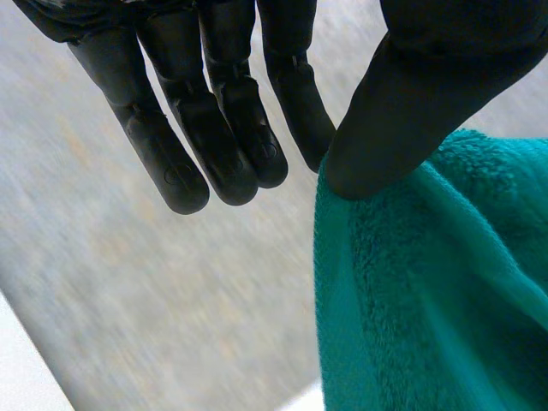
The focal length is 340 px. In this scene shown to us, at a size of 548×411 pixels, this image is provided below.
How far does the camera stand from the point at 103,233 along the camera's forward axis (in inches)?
23.20

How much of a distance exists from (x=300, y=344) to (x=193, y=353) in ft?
0.631

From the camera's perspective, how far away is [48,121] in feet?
1.925

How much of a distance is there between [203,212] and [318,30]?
0.427m

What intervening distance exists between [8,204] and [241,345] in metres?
0.473

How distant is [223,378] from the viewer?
0.599 metres

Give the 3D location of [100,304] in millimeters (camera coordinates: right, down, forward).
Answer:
(-303, 167, 581)

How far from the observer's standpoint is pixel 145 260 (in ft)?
1.955

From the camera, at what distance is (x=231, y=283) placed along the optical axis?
61.3 centimetres

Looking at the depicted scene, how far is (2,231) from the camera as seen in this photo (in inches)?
22.35

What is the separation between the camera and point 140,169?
60.4 centimetres

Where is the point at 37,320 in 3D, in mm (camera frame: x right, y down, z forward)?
(-404, 191, 566)

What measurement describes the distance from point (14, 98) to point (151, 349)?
19.66 inches

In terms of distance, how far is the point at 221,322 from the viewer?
23.85 inches
